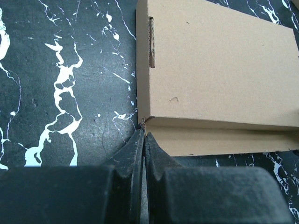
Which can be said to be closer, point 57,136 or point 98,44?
point 57,136

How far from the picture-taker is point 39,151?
13.2 centimetres

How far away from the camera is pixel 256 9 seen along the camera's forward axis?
0.277 m

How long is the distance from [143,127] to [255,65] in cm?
13.4

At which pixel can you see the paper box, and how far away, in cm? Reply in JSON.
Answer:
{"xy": [219, 66], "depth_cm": 16.9}

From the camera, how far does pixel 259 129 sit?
19.1 cm

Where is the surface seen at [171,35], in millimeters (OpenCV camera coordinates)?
(22, -68, 159)

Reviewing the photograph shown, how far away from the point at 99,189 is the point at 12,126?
0.433 feet

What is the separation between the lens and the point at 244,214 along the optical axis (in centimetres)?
2.9

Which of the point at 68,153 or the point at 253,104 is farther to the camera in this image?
the point at 253,104

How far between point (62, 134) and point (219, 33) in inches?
6.73

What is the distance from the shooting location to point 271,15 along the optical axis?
28.6 cm

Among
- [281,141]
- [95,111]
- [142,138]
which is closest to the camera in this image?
[142,138]

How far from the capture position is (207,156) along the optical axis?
17.7 cm

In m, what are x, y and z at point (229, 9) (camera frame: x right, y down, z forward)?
(0.089, -0.110, 0.193)

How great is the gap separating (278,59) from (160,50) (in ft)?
0.481

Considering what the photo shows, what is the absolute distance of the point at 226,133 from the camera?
18.1 cm

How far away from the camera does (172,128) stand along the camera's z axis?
0.539 feet
